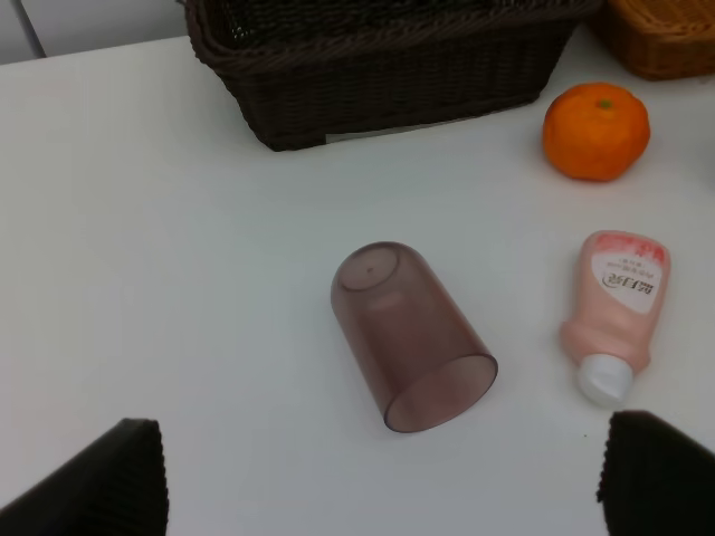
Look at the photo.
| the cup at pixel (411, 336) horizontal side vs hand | Right |
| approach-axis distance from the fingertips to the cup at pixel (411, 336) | 19.0 centimetres |
